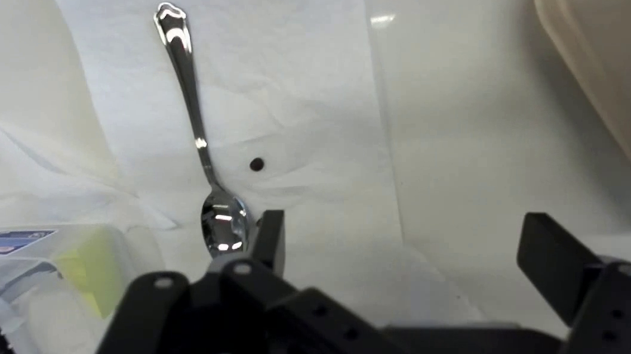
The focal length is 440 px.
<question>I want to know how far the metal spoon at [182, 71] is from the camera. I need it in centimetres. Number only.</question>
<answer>26.1</answer>
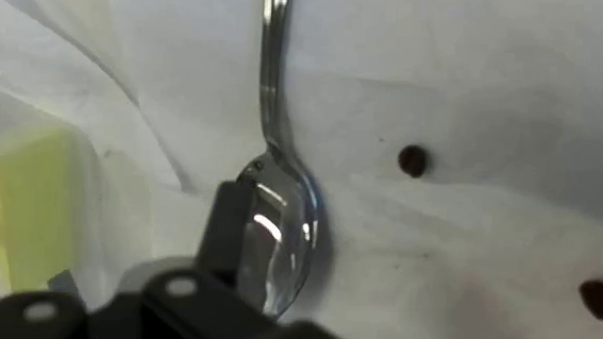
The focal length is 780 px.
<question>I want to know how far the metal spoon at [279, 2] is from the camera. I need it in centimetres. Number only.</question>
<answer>21.0</answer>
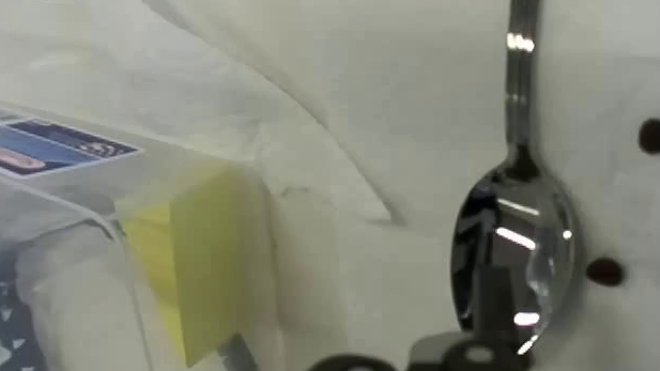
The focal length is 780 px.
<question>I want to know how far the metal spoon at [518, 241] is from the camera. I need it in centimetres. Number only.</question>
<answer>19.8</answer>
